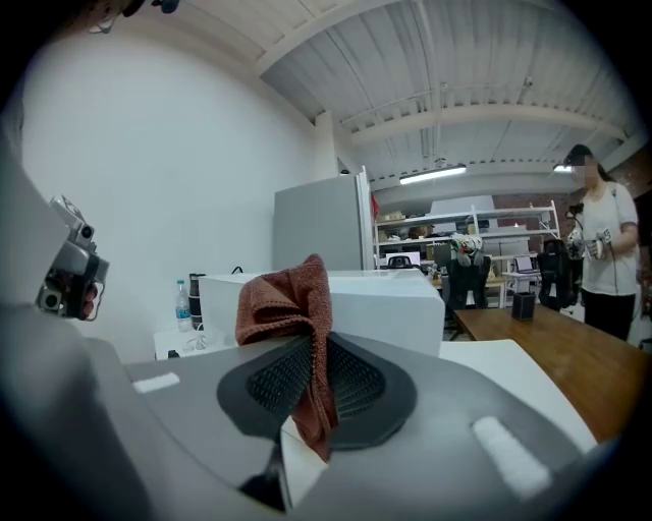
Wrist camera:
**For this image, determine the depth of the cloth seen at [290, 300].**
11.2 cm

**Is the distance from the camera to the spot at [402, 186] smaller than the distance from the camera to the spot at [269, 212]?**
nope

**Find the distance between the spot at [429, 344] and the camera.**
8.9 cm

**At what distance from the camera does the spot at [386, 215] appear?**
320.0 cm

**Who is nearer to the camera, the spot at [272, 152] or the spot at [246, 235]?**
the spot at [246, 235]

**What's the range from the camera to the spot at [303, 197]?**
82.7 cm

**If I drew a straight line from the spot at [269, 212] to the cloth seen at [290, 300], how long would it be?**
103.0 cm

